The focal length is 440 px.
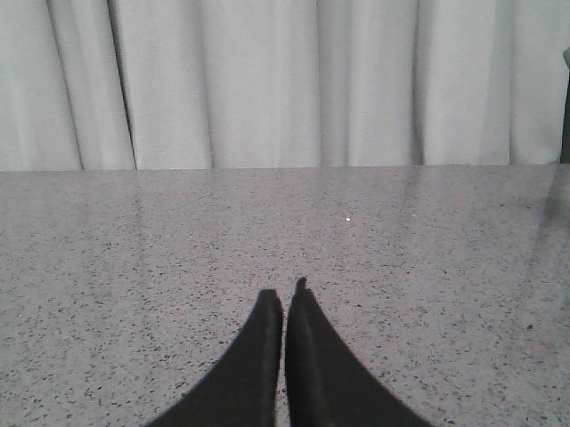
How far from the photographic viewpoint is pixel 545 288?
0.326 meters

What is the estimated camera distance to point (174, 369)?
0.805ft

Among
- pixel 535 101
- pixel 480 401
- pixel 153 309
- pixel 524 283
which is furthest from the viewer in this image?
pixel 535 101

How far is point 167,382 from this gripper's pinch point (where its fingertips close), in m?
0.151

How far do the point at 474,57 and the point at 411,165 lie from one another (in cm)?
17.0

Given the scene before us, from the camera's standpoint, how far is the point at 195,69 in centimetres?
59.4

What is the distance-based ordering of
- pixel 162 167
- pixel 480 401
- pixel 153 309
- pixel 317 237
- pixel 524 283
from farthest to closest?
pixel 162 167 → pixel 317 237 → pixel 524 283 → pixel 153 309 → pixel 480 401

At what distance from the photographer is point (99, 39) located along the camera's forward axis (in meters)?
0.560

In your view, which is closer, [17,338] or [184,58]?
[17,338]

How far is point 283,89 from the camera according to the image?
588mm

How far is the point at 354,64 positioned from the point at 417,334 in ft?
1.381

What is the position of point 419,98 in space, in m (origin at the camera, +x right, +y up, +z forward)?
(0.198, 0.144, 0.648)

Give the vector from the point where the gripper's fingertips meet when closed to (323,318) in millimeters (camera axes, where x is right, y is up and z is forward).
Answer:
(9, 6, -20)

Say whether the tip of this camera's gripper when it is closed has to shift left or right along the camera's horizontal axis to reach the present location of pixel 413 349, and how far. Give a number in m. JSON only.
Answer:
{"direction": "right", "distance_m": 0.076}

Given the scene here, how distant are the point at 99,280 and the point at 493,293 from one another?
0.293 metres

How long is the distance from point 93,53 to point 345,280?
446 millimetres

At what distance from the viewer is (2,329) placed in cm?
28.0

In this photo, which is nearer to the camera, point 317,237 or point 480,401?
point 480,401

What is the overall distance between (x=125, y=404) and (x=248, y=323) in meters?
0.168

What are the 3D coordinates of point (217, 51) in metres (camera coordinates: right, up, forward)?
(-0.094, 0.202, 0.613)

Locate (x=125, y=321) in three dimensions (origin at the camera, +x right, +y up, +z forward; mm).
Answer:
(-104, -82, 288)

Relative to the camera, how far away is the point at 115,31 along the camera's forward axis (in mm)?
567

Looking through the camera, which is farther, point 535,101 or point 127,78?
point 535,101

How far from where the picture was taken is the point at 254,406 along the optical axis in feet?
0.213

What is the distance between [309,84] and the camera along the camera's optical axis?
59.6 centimetres

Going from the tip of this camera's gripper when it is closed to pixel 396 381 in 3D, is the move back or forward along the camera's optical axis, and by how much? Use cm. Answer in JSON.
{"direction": "forward", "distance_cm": 12.1}

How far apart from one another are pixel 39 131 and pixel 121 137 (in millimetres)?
106
